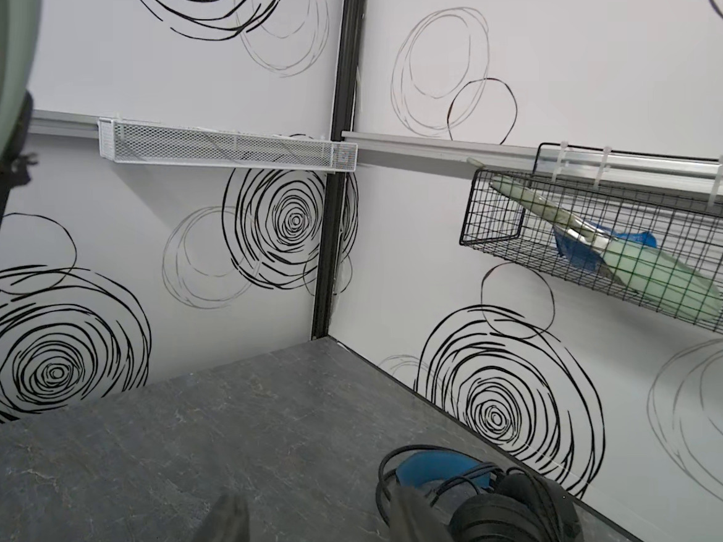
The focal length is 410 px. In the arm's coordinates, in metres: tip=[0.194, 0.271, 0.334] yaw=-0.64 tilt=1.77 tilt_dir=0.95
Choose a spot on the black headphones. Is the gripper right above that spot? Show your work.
Black headphones: pixel (513, 527)
Going straight down, the gripper lands: below the image
Gap right in the image ≈ 0.215 m
Gap up in the image ≈ 0.237 m
Image right, in the arm's axes = (cos(yaw), sin(yaw)) = (cos(-0.64), sin(-0.64)) = (0.802, -0.597)
Image up, in the arm's axes = (-sin(yaw), cos(yaw)) = (0.597, 0.802)
Move = gap right * image right + gap up * image up = 0.215 * (0.802, -0.597) + 0.237 * (0.597, 0.802) = (0.314, 0.062) m
Target = tip + move = (0.194, 0.271) + (0.314, 0.062) = (0.508, 0.333) m
Length of the move = sqrt(0.314^2 + 0.062^2) = 0.320 m
Lined up (within 0.02 m)? 0.320 >= 0.02, so no
